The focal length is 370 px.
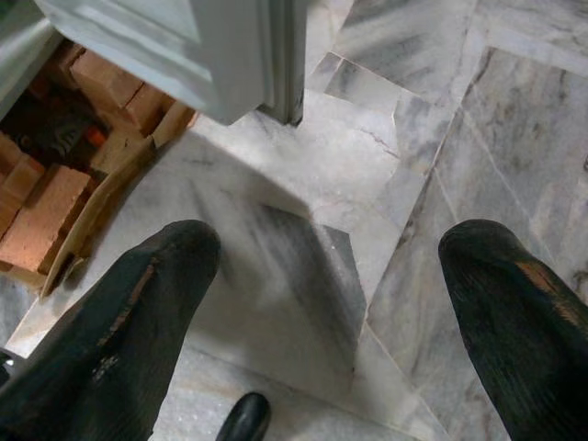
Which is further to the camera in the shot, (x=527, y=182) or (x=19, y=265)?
(x=527, y=182)

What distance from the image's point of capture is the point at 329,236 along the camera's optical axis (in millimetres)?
771

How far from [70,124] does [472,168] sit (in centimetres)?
89.2

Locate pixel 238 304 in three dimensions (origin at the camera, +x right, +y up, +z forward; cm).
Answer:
(-10.6, -16.8, 71.5)

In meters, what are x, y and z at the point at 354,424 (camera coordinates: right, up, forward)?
(0.105, -0.363, 0.654)

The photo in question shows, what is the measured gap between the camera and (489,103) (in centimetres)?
90.1

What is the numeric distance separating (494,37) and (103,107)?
0.963 m

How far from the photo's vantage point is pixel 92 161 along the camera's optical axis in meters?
0.797

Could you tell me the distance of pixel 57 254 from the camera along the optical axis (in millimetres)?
681

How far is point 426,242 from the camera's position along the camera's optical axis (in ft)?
2.531

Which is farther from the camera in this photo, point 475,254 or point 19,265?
point 19,265

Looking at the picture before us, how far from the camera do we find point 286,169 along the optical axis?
82.3 cm

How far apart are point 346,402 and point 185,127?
658 mm

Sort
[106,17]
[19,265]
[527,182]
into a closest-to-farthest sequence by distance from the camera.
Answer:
1. [106,17]
2. [19,265]
3. [527,182]

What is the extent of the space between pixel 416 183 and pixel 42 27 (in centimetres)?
73.7

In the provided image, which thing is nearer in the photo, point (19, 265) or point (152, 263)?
point (152, 263)

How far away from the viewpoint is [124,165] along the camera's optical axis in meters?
0.742

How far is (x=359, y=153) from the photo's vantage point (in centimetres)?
84.0

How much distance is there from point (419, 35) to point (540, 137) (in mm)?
392

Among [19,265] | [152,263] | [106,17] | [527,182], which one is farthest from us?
[527,182]

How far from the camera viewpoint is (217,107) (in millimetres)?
469

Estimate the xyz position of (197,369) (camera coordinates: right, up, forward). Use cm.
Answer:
(-17.4, -27.5, 67.1)

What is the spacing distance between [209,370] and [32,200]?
45.3 cm
